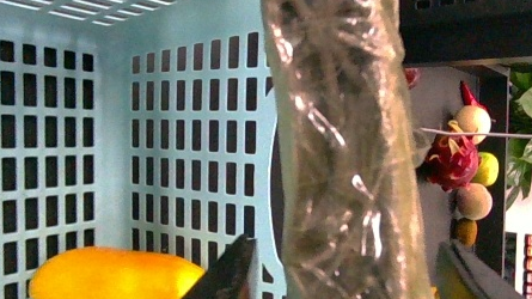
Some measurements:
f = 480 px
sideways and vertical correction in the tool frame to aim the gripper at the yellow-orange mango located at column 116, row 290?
The gripper should go 125 millimetres left and 149 millimetres down.
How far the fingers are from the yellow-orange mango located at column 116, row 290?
I estimate 242 millimetres.
